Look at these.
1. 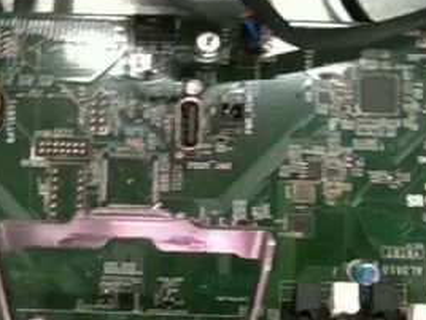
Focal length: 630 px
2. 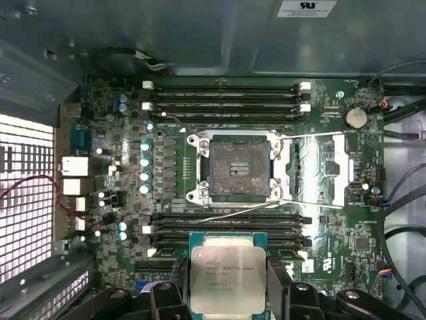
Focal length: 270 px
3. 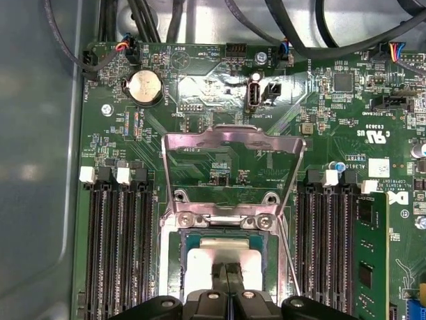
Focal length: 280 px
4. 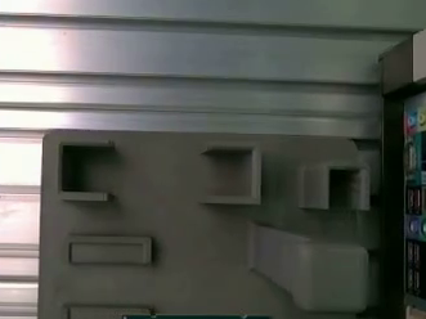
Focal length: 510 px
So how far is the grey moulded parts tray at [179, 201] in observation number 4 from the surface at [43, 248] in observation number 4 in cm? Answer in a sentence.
I'd say 9.7 cm.
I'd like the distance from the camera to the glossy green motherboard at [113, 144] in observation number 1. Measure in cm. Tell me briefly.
About 18.7 cm from the camera.
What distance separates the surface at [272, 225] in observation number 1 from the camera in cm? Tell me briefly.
Maybe 18.9 cm.
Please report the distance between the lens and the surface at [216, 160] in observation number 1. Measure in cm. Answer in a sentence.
The depth is 19.0 cm.
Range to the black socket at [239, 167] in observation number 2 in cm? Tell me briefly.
Roughly 25.8 cm from the viewpoint.
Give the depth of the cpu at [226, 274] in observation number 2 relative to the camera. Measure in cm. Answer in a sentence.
I'd say 15.0 cm.
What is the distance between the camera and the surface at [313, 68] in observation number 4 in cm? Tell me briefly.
Roughly 37.4 cm.
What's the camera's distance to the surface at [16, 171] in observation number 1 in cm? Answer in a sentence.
It's roughly 18.3 cm from the lens.
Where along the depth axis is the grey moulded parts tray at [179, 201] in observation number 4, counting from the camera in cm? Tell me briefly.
Close to 34.8 cm.
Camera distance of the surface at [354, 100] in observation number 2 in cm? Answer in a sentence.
It's about 26.0 cm away.
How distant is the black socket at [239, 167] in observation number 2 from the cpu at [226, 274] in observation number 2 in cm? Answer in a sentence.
I'd say 12.4 cm.
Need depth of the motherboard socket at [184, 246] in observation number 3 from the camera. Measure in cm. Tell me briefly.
Roughly 16.2 cm from the viewpoint.
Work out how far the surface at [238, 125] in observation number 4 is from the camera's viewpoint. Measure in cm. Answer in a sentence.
I'd say 36.3 cm.
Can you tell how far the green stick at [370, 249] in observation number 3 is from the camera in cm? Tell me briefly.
Roughly 14.6 cm.
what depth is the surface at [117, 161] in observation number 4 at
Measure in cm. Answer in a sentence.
The surface at [117, 161] in observation number 4 sits about 34.5 cm away.
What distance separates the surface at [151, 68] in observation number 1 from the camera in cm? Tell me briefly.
About 19.2 cm.
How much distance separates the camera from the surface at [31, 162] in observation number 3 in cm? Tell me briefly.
12.8 cm.
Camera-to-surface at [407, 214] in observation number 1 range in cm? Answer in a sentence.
It's 19.4 cm away.
